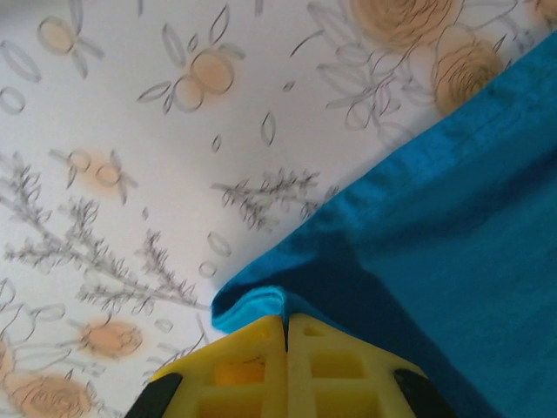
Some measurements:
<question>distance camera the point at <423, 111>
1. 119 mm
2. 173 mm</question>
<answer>1.</answer>
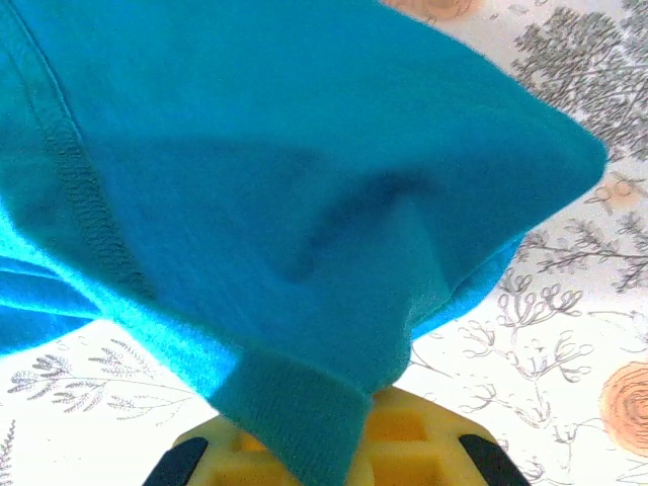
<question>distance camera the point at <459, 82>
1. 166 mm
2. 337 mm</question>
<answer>1.</answer>
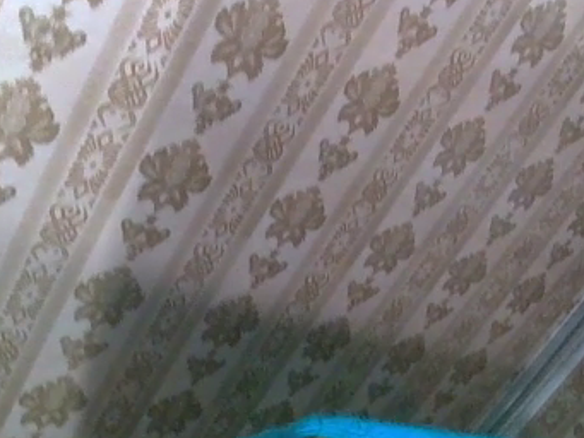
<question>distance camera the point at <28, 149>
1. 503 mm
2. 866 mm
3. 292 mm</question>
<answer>1.</answer>
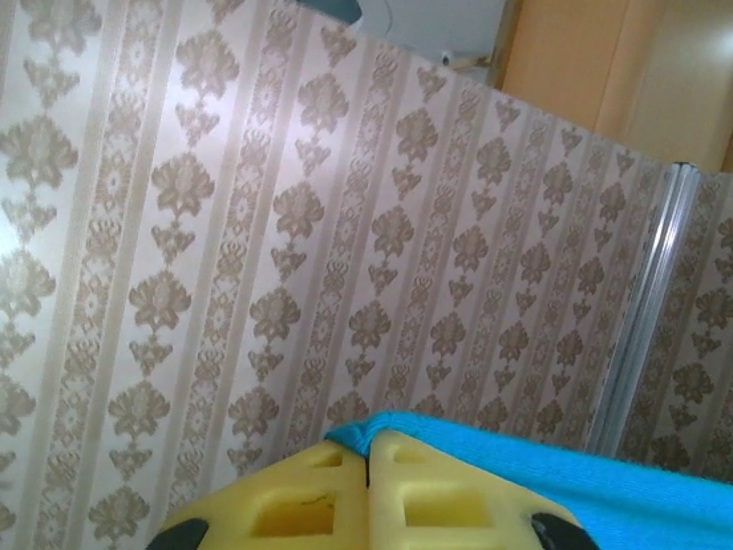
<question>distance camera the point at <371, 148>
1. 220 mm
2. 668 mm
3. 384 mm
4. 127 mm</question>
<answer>2.</answer>
